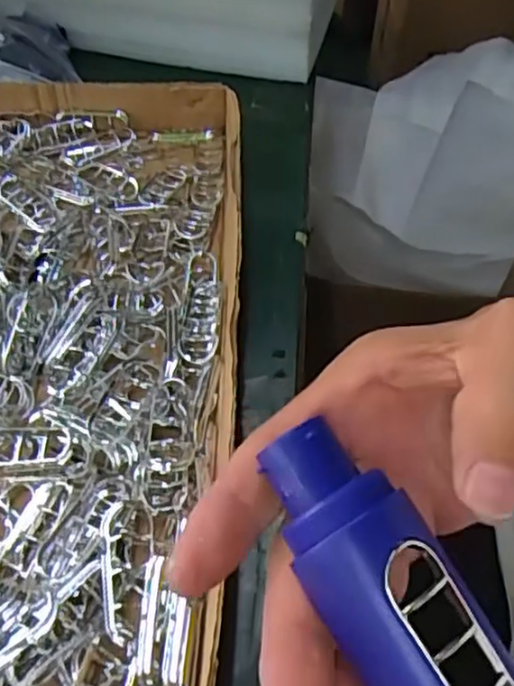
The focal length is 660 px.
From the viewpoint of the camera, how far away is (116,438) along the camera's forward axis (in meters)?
0.319

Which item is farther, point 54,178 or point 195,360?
point 54,178

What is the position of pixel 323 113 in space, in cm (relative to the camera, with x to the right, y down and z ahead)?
(11.9, -41.2, 113.9)

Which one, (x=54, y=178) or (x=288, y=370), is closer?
(x=288, y=370)

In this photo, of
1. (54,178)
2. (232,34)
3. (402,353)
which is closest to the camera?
(402,353)

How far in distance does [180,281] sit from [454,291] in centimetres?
55.0

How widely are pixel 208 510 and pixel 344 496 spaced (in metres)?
0.038

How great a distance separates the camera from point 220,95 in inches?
17.57

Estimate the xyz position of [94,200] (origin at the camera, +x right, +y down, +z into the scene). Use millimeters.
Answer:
(-103, -91, 411)

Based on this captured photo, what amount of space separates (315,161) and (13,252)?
2.990ft

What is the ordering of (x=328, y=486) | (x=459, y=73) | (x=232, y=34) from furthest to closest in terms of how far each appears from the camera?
(x=459, y=73), (x=232, y=34), (x=328, y=486)

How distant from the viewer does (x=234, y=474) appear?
0.198 metres

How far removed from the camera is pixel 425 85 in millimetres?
1062

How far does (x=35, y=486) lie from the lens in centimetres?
30.7

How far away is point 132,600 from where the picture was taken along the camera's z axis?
0.943 feet

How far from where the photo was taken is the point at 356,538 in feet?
0.579

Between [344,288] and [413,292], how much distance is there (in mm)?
91

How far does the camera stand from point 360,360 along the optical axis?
21.4cm

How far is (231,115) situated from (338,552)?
0.340m

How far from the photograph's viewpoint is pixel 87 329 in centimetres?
34.7

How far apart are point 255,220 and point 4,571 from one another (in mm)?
251

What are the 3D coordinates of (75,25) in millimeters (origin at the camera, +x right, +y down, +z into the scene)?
(-152, -266, 527)

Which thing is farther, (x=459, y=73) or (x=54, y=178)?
(x=459, y=73)
